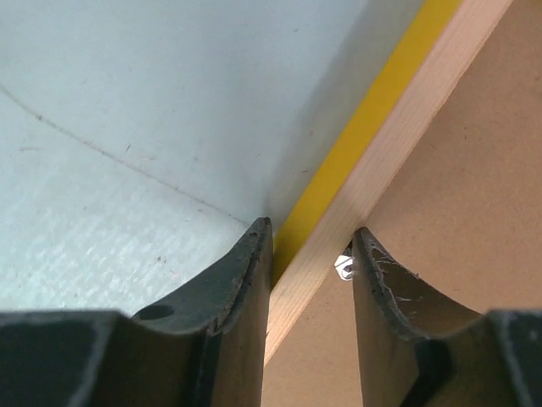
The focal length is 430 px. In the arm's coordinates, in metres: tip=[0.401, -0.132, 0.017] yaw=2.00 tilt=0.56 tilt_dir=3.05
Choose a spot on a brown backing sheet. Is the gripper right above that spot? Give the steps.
Brown backing sheet: pixel (528, 214)
Spot straight below the gripper: (317, 237)
Error right in the image ≈ 0.090 m
Error up in the image ≈ -0.005 m (as if seen from straight overhead; perspective puts the point's pixel above the landing spot)
Image right, in the arm's axes = (cos(yaw), sin(yaw)) = (cos(2.00), sin(2.00)) = (-0.416, 0.909)
Image up, in the arm's axes = (-sin(yaw), cos(yaw)) = (-0.909, -0.416)
Move = error right · image right + error up · image up = 0.090 · (-0.416, 0.909) + (-0.005) · (-0.909, -0.416) = (-0.033, 0.084) m
Goal = tip + move = (0.401, -0.132) + (-0.033, 0.084) = (0.368, -0.048) m
Length of the move = √((-0.033)² + 0.084²) = 0.090 m
Lined up (within 0.02 m)? 0.090 ≥ 0.02, so no
